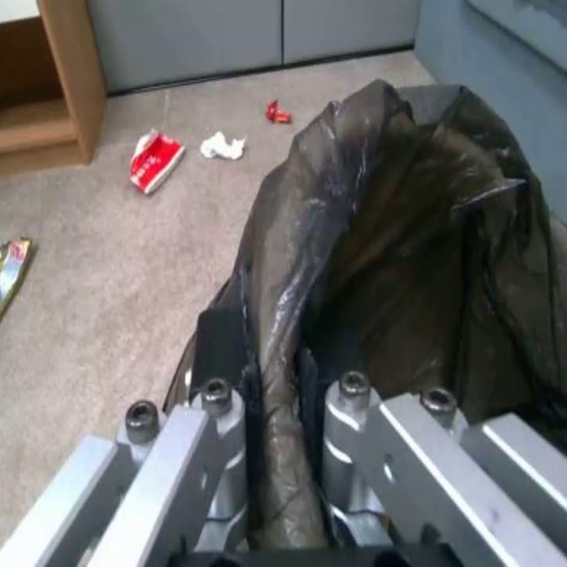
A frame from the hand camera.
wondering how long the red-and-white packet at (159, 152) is 14.6 centimeters
